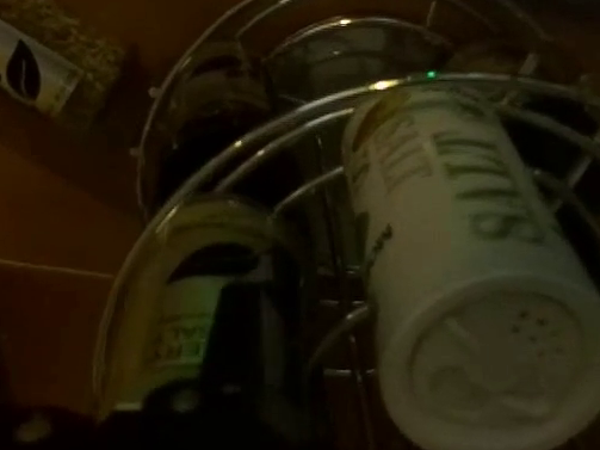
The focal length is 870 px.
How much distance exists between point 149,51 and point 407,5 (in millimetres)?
106

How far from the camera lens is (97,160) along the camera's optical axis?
379mm

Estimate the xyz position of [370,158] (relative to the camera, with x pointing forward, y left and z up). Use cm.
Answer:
(18.1, -1.5, 1.4)

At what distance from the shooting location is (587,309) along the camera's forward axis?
0.458 ft

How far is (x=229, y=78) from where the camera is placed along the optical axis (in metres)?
0.29

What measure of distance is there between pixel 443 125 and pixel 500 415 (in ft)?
0.20

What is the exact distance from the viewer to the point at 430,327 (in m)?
0.14

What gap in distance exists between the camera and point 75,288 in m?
0.41

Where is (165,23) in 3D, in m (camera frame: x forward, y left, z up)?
(0.352, 0.054, 0.081)

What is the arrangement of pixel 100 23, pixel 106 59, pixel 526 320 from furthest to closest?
pixel 100 23 > pixel 106 59 > pixel 526 320

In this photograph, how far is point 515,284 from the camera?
0.14 meters

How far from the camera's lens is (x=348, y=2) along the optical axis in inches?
13.78

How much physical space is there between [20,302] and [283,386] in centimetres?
28.4

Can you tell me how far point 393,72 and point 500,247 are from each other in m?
0.22

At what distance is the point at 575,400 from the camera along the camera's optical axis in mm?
148

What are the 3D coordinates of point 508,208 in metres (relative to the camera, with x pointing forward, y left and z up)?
(0.152, -0.036, 0.003)

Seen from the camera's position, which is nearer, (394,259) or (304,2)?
(394,259)

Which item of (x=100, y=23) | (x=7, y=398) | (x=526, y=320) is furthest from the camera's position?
(x=7, y=398)

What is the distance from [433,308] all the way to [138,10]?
248 mm

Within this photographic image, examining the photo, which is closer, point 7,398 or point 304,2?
point 304,2

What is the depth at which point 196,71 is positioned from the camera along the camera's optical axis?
1.016 ft

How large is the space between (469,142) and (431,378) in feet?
0.16
